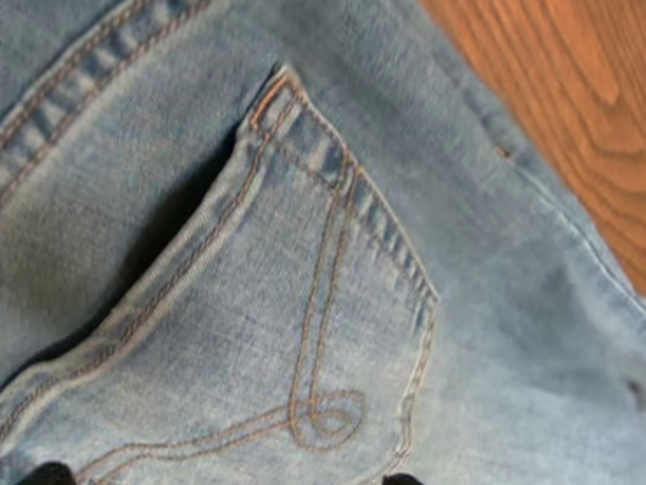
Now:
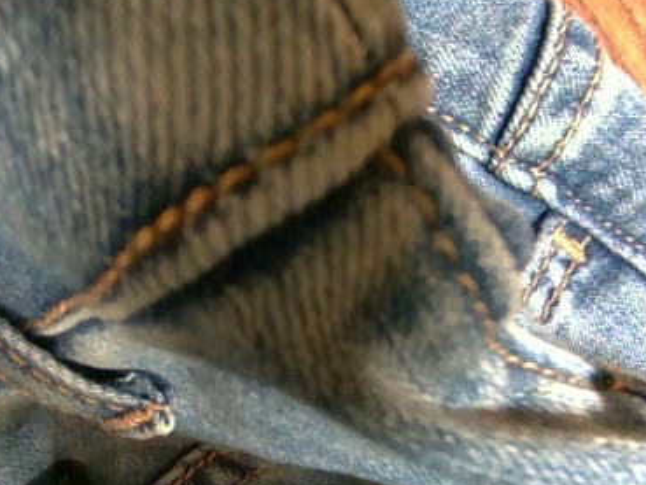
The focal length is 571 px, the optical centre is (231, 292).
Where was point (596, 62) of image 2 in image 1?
out of view
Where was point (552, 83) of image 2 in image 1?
out of view
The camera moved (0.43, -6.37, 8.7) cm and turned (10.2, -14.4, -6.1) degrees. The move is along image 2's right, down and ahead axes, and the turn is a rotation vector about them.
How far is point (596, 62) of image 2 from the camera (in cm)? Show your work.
Same point in image 1: out of view, so can't triangulate
Depth by eye ≈ 10.2 cm
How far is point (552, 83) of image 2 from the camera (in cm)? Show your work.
Same point in image 1: out of view, so can't triangulate
Depth by eye ≈ 10.0 cm
